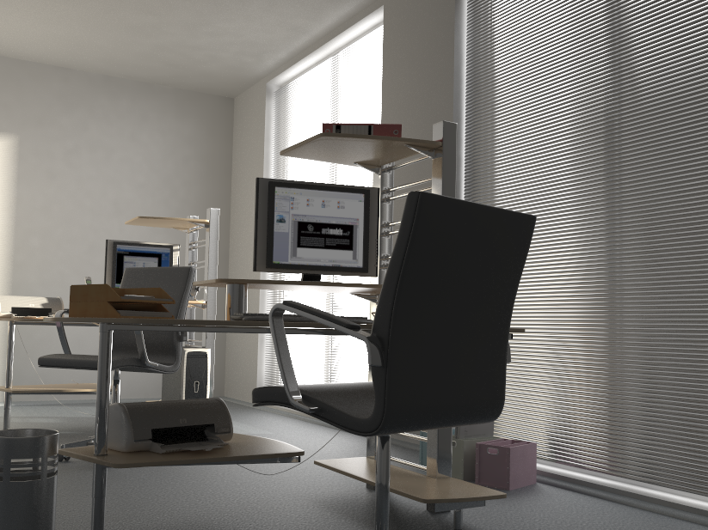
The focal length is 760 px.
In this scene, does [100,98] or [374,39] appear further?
[100,98]

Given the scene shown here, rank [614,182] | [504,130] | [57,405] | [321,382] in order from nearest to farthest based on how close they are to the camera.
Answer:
[614,182]
[504,130]
[321,382]
[57,405]

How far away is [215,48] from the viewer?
632cm

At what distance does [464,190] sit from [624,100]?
118cm

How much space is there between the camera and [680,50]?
127 inches

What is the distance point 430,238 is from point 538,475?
7.32 feet

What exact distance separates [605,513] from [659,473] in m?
0.33

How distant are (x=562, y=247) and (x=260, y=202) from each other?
157cm

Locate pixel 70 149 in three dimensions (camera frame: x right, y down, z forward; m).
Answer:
(-2.53, -1.03, 6.85)

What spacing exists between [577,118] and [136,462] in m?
2.58

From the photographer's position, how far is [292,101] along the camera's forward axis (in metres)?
6.63

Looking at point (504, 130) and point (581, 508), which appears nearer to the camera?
point (581, 508)

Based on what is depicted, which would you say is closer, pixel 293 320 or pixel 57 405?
pixel 293 320

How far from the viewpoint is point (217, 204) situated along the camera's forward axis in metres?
7.51

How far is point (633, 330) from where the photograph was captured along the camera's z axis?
10.9ft

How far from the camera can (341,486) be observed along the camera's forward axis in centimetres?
343

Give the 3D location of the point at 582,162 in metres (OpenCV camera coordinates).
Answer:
(1.10, -0.49, 3.66)

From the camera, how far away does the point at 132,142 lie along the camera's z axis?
7.13 meters

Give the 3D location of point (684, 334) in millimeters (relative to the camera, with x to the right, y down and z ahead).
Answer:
(1355, 286, 3116)

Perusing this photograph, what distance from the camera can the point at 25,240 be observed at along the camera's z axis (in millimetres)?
6616

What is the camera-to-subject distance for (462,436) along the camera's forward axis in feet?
12.1

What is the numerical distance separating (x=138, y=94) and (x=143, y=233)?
131 centimetres

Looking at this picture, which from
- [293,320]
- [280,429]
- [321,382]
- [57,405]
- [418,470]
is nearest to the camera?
[293,320]
